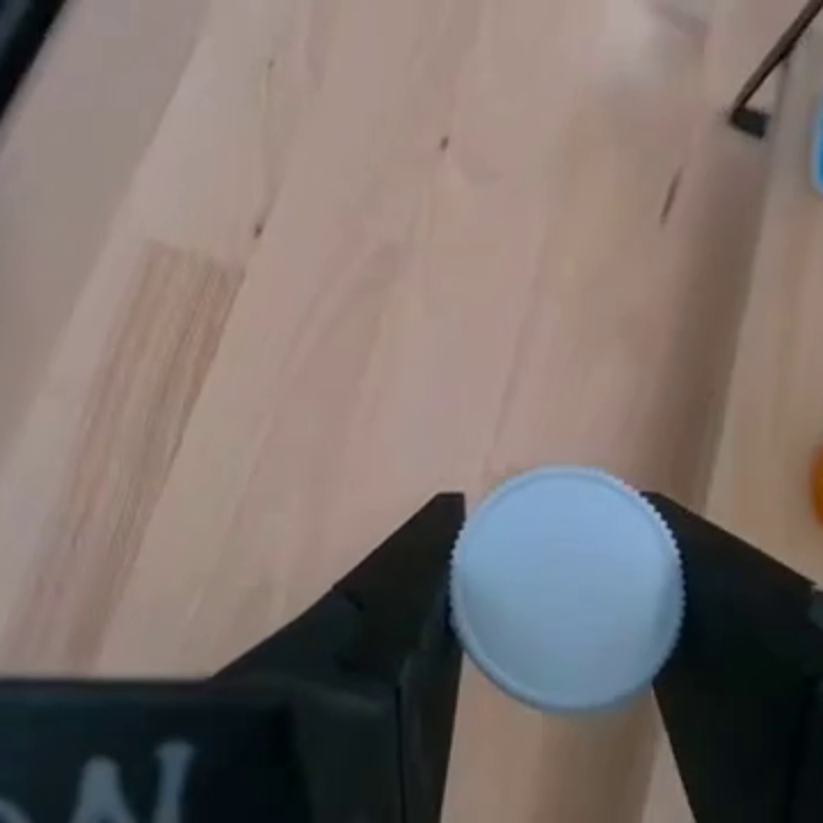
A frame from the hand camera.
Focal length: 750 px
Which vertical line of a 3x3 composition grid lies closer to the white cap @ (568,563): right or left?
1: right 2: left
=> 1
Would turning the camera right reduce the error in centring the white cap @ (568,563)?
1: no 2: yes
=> 2
